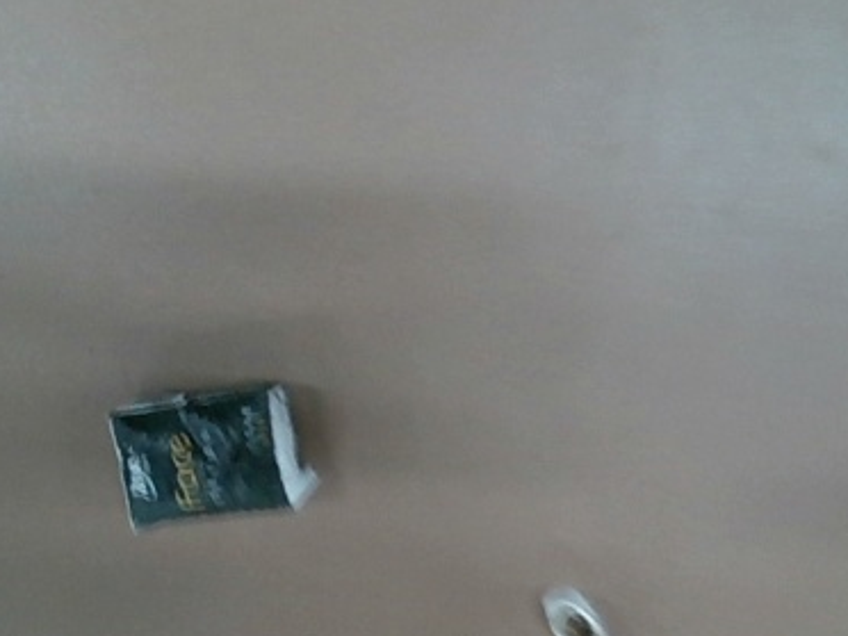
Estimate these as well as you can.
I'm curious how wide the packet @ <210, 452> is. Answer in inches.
2.1 in.
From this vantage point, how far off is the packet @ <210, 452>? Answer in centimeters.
37.4 cm.
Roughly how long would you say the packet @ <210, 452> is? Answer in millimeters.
77 mm.
